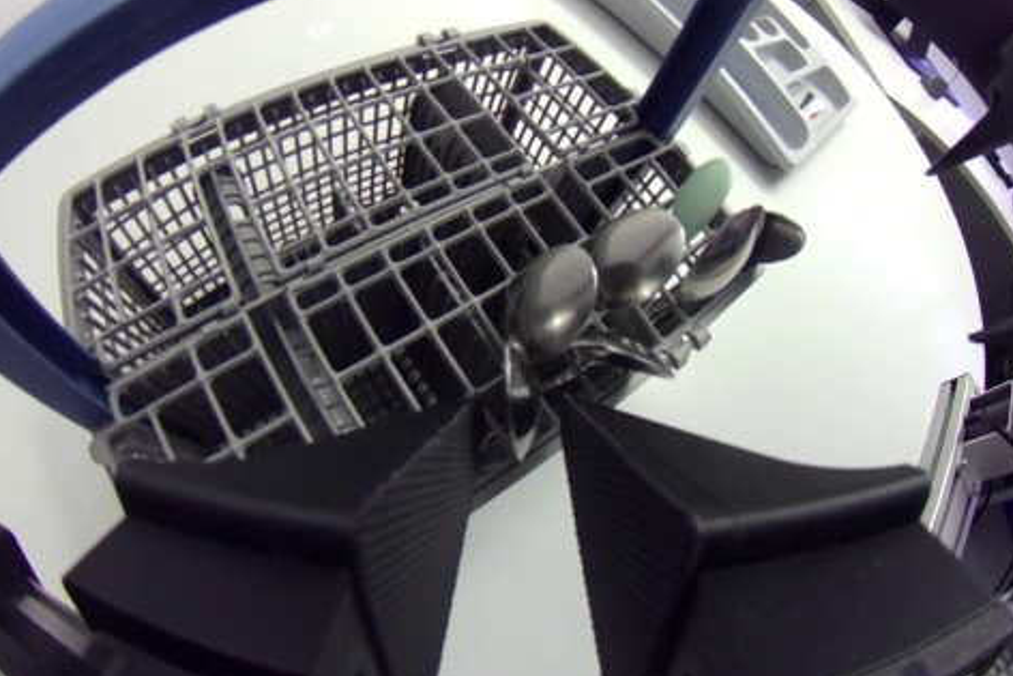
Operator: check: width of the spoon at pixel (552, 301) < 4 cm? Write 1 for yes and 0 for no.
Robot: 1
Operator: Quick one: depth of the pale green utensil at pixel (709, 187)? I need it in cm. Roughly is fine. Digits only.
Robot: 15
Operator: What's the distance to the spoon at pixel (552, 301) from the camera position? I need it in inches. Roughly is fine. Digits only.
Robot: 5
